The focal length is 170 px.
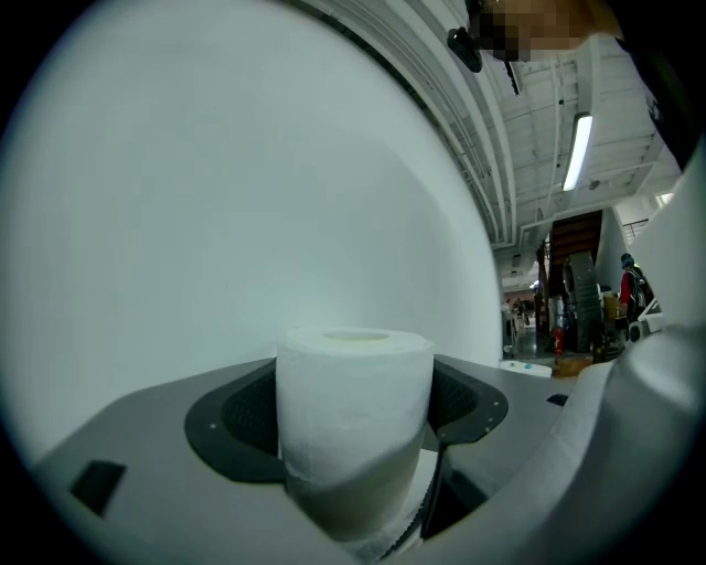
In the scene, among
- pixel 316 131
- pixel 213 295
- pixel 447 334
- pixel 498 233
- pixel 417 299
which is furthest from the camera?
pixel 498 233

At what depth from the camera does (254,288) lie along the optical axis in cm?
9.4

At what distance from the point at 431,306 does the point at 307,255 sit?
0.744 feet

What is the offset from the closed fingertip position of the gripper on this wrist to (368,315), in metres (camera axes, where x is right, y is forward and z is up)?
(0.006, 0.050, 0.019)

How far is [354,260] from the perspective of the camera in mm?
158

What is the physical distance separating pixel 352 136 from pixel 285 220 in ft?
0.604

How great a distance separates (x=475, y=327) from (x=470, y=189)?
199.5 centimetres

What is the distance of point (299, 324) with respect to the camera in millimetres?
111

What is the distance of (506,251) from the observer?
342.6 cm

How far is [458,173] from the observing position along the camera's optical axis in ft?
3.700

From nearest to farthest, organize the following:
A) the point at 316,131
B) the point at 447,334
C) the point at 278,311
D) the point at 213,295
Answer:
the point at 213,295 < the point at 278,311 < the point at 316,131 < the point at 447,334

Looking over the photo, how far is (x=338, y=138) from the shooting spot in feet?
0.560

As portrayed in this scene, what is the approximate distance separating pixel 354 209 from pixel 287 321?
13.0 cm

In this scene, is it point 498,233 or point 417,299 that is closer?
point 417,299

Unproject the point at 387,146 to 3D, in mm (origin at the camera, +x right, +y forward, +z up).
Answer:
(63, 265, 256)

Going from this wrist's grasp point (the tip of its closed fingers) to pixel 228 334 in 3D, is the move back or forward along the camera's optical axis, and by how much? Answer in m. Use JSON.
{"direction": "back", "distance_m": 0.030}

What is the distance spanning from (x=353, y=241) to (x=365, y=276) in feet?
0.121

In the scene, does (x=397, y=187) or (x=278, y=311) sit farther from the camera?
(x=397, y=187)

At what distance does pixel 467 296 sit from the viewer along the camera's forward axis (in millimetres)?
458

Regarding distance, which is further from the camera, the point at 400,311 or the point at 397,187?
the point at 397,187

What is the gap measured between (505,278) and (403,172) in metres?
5.381

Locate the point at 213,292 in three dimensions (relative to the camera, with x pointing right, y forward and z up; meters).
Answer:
(-0.080, 0.078, -0.007)

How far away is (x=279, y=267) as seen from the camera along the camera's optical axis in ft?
0.353

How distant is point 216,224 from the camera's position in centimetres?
8.2

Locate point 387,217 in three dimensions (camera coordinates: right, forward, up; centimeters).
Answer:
(4.4, 21.2, 8.3)

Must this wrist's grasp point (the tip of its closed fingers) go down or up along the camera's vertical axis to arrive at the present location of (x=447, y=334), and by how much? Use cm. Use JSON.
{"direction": "down", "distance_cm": 5.8}

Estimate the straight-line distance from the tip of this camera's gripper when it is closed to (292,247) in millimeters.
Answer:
94
